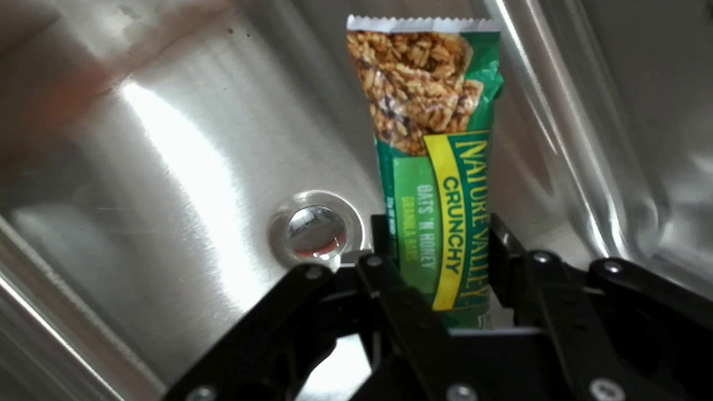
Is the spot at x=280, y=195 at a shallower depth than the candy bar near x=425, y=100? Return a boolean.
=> false
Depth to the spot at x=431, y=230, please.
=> About 146 millimetres.
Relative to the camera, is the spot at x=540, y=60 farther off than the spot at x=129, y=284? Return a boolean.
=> false
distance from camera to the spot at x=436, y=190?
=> Roughly 143 millimetres from the viewpoint.
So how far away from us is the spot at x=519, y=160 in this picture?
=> Around 278 millimetres.
